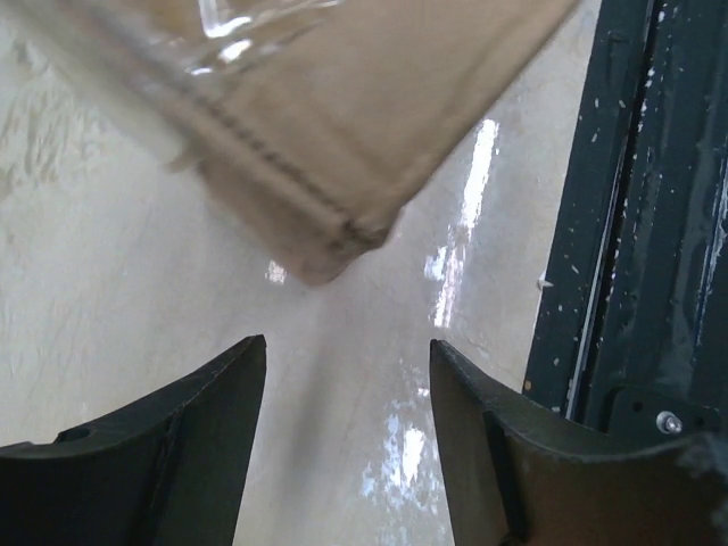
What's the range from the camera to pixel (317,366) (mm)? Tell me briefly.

About 265mm.

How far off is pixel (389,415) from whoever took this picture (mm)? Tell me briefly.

That's 266mm.

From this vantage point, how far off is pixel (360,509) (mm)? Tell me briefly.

Approximately 260mm.

